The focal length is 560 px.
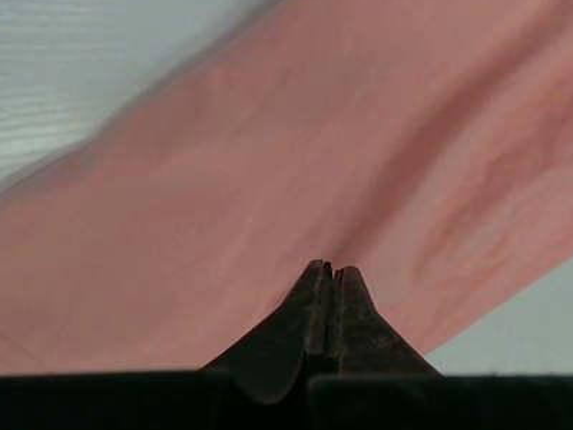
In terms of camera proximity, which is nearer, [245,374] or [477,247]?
[245,374]

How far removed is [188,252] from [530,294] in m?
0.180

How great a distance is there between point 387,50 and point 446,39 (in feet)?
0.077

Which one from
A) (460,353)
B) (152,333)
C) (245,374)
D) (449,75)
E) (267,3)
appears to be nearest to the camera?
(245,374)

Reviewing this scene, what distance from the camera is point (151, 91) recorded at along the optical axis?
19.7 centimetres

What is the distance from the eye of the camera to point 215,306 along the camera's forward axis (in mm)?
247

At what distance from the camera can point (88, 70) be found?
191mm

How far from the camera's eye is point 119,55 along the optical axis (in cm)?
19.0

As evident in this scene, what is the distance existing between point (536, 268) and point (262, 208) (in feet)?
0.479

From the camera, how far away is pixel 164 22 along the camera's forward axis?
188 millimetres

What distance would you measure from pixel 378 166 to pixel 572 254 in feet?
0.412

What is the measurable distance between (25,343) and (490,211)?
0.659 ft

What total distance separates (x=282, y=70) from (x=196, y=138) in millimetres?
39

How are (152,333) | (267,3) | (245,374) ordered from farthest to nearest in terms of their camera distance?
1. (152,333)
2. (267,3)
3. (245,374)

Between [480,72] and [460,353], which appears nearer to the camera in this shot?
[480,72]

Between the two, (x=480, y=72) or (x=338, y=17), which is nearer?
(x=338, y=17)

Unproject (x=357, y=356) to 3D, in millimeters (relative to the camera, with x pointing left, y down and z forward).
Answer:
(-10, 21, 82)

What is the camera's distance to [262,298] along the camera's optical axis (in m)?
0.250

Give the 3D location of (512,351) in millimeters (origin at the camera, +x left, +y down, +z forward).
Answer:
(-128, 78, 305)

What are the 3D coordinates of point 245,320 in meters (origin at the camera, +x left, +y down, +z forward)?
(0.017, 0.047, 0.254)

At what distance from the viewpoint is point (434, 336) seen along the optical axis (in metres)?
0.281

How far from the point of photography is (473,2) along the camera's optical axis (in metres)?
0.199

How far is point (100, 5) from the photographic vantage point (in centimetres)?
18.2
